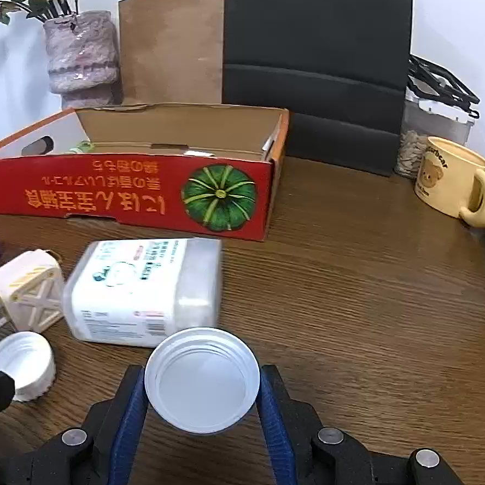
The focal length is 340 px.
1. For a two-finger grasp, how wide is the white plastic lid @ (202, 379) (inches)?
about 1.5 inches
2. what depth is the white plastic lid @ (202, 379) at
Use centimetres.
about 11.3 centimetres
